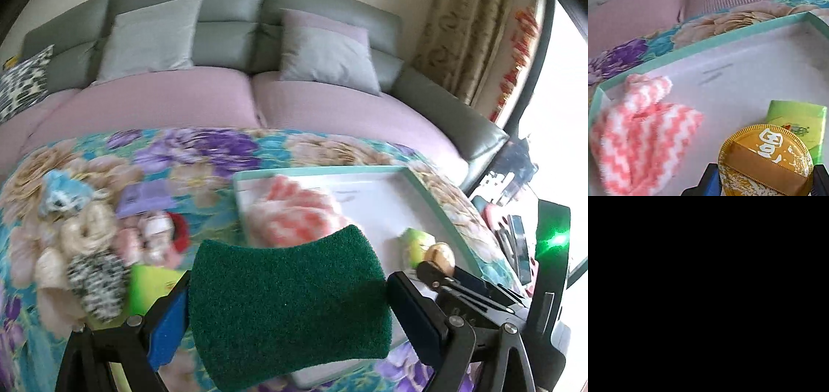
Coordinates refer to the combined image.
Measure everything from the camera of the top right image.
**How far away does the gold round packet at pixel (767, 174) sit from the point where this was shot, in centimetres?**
10.4 centimetres.

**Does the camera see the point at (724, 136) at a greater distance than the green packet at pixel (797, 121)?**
Yes.

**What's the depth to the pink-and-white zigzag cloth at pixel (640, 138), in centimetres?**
19.3 centimetres.

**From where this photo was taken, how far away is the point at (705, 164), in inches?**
7.3 inches.

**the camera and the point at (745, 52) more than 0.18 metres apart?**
Yes.

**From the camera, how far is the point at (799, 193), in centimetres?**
9.9 centimetres.

